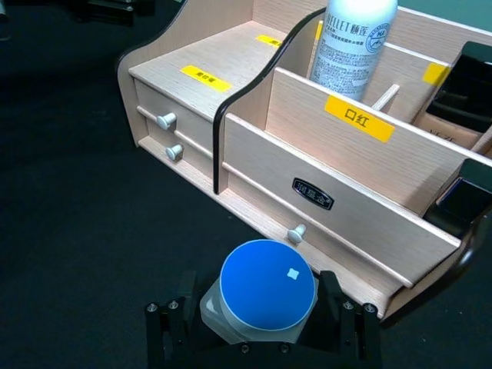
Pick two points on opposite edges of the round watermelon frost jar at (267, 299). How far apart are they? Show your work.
Real span ~ 5.3 cm
Endpoints: (220, 271), (305, 322)
Apparent span = sqrt((305 - 220)**2 + (322 - 271)**2) = 99 px
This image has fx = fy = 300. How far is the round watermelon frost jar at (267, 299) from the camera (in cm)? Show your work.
Depth = focal length * real span / apparent span = 300 * 5.3 / 99 = 16.1 cm
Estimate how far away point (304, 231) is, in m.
0.23
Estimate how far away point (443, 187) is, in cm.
15.5
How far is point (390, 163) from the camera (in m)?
0.21
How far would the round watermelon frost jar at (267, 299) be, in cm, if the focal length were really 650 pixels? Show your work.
Depth = focal length * real span / apparent span = 650 * 5.3 / 99 = 34.8 cm
